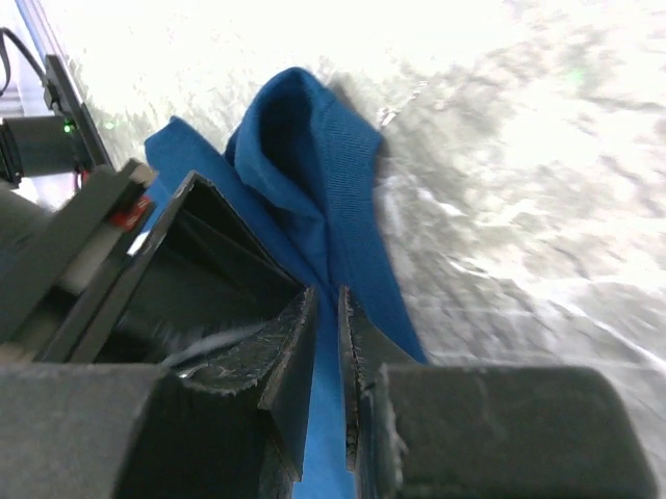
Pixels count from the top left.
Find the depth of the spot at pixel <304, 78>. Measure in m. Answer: 0.158 metres from the camera.
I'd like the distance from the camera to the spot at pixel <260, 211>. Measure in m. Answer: I'd estimate 0.194 metres.
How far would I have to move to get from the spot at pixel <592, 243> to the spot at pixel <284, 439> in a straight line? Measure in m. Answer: They're about 0.096 metres apart.
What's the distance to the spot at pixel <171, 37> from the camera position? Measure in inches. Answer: 10.1 inches from the camera.
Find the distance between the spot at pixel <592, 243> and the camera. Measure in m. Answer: It's roughly 0.113 metres from the lens.
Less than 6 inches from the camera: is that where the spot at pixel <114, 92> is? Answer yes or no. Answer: No
